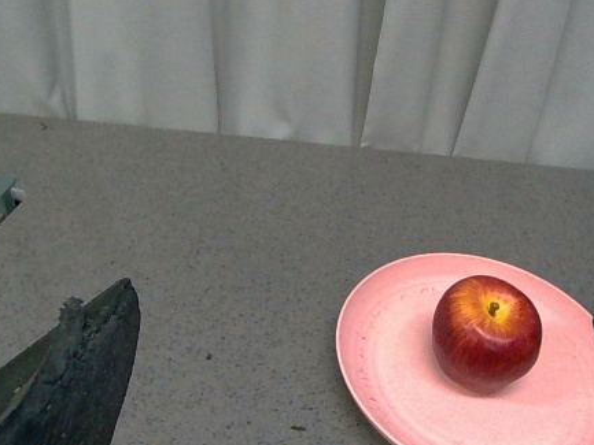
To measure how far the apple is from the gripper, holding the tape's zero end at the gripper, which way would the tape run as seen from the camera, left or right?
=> right
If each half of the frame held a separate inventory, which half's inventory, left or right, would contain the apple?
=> right
